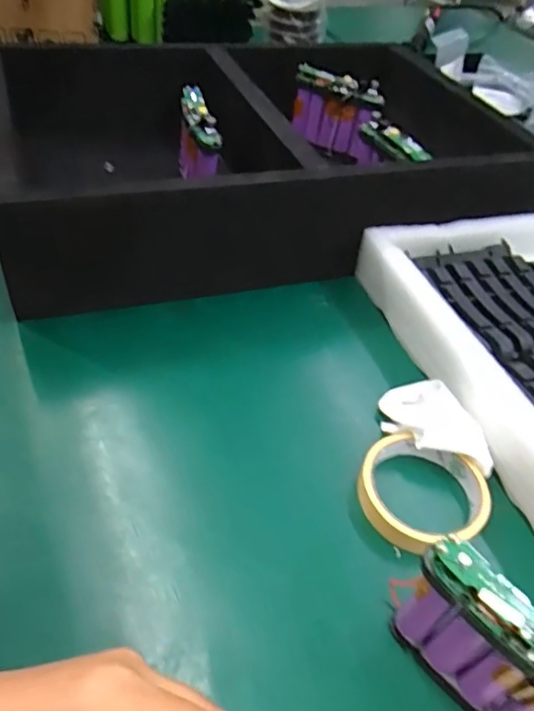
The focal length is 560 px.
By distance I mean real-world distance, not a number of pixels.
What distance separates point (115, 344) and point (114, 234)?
9.2 cm

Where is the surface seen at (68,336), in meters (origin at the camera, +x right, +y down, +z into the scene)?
(-0.173, -0.017, 0.482)

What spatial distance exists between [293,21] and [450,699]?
3.438 feet

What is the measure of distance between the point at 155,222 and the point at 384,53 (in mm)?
477

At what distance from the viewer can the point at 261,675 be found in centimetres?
31.7

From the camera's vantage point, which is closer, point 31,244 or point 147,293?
point 31,244

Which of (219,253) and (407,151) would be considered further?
(407,151)

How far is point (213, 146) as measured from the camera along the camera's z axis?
575 mm

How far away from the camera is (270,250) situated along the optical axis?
0.54 m

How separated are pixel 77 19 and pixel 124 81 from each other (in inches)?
10.46

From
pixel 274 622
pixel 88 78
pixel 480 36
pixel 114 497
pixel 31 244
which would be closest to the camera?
pixel 274 622

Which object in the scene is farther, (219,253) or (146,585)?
(219,253)

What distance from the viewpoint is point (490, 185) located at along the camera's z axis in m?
0.57

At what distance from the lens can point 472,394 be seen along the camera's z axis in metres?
0.45

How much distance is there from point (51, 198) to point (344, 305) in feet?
0.95

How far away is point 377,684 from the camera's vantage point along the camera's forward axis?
31.9 centimetres

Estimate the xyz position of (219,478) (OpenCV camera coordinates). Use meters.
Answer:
(-0.035, 0.089, 0.403)

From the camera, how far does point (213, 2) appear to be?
1.00 metres

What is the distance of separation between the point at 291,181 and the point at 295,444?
0.23 m

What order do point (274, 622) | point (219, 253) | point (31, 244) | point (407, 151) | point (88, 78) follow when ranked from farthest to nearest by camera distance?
point (88, 78) > point (407, 151) > point (219, 253) > point (31, 244) > point (274, 622)

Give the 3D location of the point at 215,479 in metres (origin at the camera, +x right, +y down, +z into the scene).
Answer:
(-0.037, 0.090, 0.403)

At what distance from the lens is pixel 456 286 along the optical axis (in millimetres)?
526

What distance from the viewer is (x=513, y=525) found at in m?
0.41
